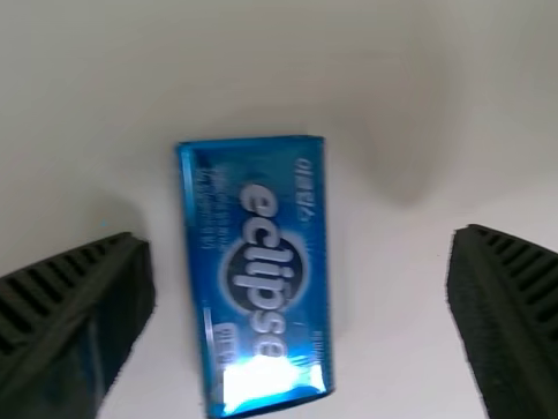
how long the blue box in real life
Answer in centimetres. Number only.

7.4

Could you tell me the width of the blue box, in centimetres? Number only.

3.5

